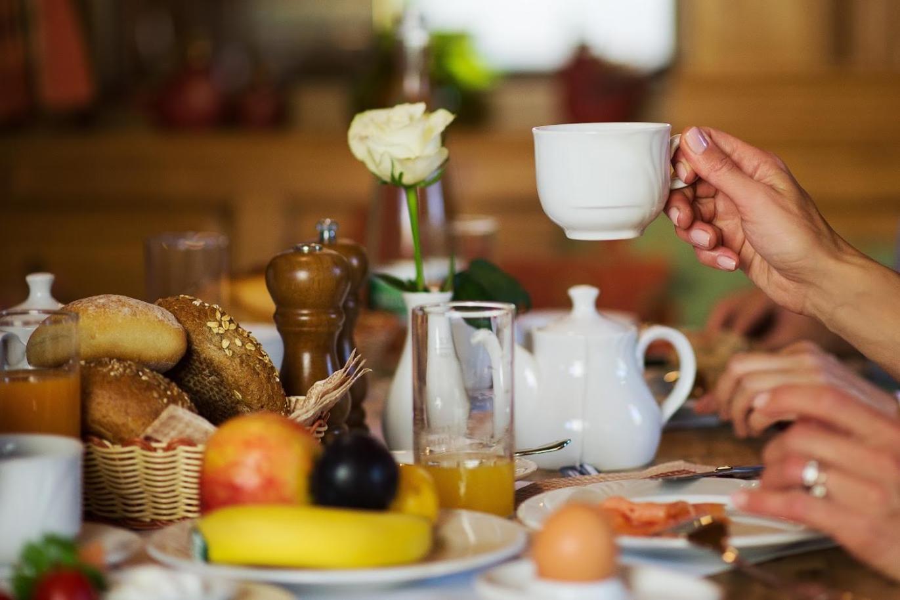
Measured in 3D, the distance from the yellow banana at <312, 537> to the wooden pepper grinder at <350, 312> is 46 cm.
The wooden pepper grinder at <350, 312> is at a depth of 156 cm.
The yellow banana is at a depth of 111 cm.
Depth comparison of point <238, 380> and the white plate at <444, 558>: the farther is point <238, 380>.
